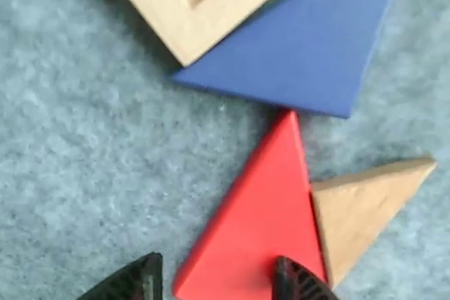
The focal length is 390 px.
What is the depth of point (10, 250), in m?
0.142
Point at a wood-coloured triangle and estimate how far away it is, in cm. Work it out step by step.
Pixel: (358, 210)
Edge pixels: (329, 178), (386, 225)
Apparent size = √((386 - 329)² + (225 - 178)²) = 74 px
True size ≈ 2.3 cm
Distance from the camera = focal length · true size / apparent size = 390 · 2.3 / 74 = 12.1 cm
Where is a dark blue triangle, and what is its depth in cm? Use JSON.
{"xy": [310, 51], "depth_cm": 10.2}
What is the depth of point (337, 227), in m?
0.125
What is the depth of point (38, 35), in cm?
11.0
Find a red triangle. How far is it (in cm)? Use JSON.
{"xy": [257, 226], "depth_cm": 12.7}
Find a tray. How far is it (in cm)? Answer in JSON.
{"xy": [191, 25], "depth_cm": 10.0}
